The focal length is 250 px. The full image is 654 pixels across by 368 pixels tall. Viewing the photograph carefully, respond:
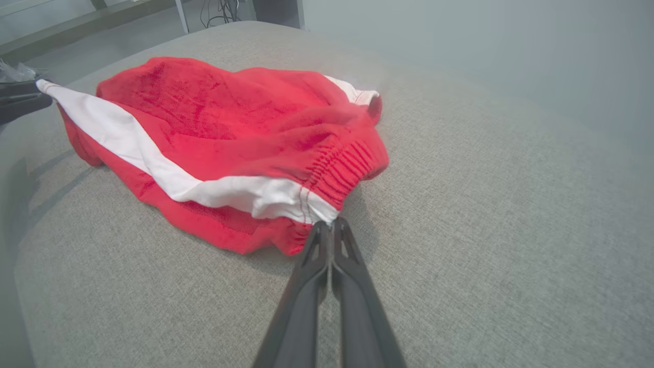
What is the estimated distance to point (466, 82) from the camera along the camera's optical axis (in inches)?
11.82

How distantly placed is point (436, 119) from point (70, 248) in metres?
0.333

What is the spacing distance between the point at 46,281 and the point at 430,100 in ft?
1.224

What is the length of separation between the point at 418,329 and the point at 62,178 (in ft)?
1.100

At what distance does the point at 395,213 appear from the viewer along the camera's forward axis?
0.174m

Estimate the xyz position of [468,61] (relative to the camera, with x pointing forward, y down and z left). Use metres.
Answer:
(0.500, -0.247, -0.289)

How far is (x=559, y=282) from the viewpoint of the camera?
141 mm

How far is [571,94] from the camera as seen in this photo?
0.415 meters

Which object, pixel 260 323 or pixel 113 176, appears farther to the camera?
pixel 113 176

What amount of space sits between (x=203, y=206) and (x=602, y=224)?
27.7 centimetres

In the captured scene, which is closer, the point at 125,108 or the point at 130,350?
the point at 130,350

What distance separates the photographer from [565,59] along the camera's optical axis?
1.299 feet

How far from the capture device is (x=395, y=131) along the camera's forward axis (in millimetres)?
237

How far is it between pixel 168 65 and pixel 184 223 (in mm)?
143

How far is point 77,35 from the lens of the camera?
114.5 centimetres

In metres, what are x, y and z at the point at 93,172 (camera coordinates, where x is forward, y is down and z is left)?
(0.230, -0.010, 0.220)

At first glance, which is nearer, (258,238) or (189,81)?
(258,238)

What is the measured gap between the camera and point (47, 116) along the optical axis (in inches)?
12.86

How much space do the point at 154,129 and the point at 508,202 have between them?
279 millimetres

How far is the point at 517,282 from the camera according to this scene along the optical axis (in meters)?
0.142

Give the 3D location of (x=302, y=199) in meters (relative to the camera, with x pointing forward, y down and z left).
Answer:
(0.110, 0.007, 0.010)
